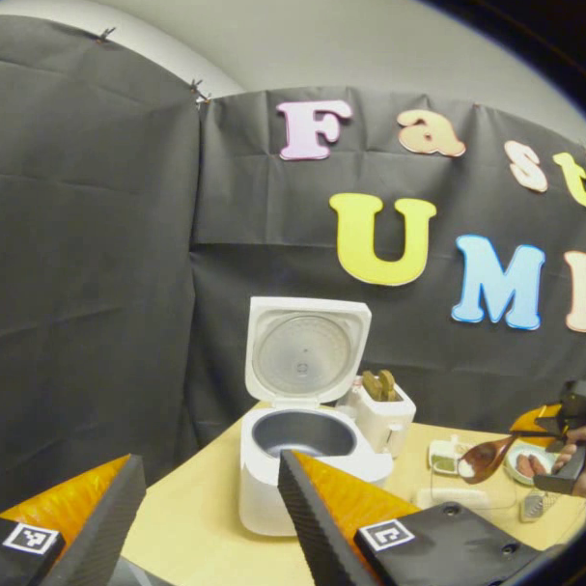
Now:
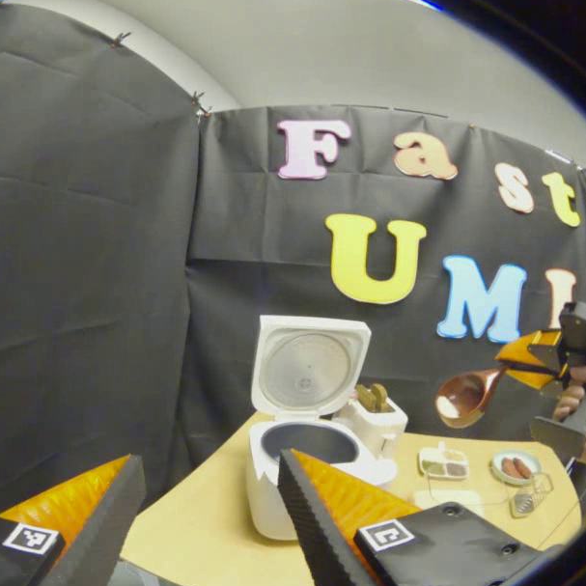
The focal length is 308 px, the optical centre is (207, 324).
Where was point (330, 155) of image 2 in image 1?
[332, 135]
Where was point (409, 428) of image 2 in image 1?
[418, 418]
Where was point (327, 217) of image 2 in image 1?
[331, 197]
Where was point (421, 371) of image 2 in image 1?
[435, 357]
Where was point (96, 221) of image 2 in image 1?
[92, 210]
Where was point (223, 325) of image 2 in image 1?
[229, 309]
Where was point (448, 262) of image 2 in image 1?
[461, 241]
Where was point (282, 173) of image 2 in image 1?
[283, 154]
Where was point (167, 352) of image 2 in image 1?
[173, 339]
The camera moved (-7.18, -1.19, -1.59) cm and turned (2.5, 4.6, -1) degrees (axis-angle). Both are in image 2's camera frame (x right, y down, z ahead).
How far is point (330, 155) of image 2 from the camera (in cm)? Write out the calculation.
Match in image 1: (332, 135)
Lens distortion: too large to triangulate
Estimated depth ≈ 98.0 cm
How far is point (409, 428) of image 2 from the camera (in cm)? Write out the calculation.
Match in image 1: (418, 418)
Lens distortion: too large to triangulate
Estimated depth ≈ 93.0 cm
